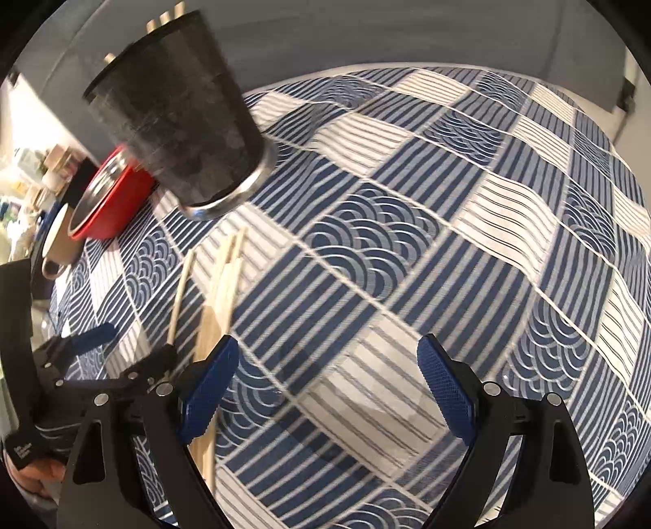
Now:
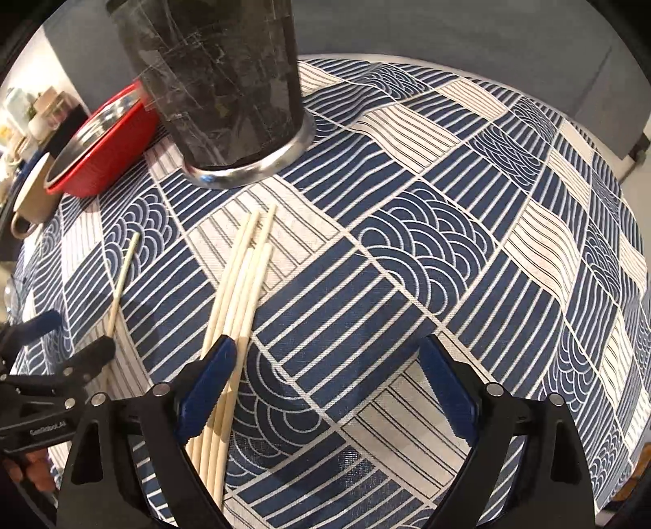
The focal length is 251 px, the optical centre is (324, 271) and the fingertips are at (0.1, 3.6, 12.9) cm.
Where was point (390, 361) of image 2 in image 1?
[337, 343]
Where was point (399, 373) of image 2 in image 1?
[345, 354]
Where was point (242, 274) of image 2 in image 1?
[222, 285]
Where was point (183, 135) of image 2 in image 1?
[168, 184]
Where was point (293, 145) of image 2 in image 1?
[262, 170]
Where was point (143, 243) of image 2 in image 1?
[154, 271]
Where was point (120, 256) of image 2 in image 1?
[137, 283]
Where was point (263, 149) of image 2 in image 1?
[234, 182]
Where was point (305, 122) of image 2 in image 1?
[268, 150]
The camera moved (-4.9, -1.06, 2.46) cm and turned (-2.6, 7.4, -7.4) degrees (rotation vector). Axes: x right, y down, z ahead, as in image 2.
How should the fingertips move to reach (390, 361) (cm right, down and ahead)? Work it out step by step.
In image 1: (337, 343)
Lens distortion: small
Corrected for the turn = (337, 343) rotated by (2.6, -7.4, 7.4) degrees = (296, 330)
Shift in x = 296 - 390 = -94 px
Pixels from centre = 296 - 324 = -28 px
Depth = (focal length × move right - pixels from centre × move ahead) / shift = (251 × (-4.9) - (-28) × 2.46) / (-94) = (-1229.9 - (-68.88)) / (-94) = -1161.02 / (-94) = 12.4 cm
Right of the camera ≈ 3.5 cm
Down from the camera ≈ 4.7 cm
From the fingertips = (right, down, depth) - fingertips = (3.5, 4.7, 12.4) - (0.1, 3.6, 12.9) = (3.4, 1.1, -0.5) cm
Is that point where the fingertips would close? maybe
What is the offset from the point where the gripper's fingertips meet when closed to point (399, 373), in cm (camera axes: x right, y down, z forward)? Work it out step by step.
In image 1: (345, 354)
Lens distortion: too large to triangulate
Depth ≈ 11.4 cm
Right of the camera ≈ 3.7 cm
Down from the camera ≈ 5.1 cm
From the fingertips = (right, down, depth) - fingertips = (3.7, 5.1, 11.4) - (0.1, 3.6, 12.9) = (3.6, 1.5, -1.5) cm
Is that point where the fingertips would close? maybe
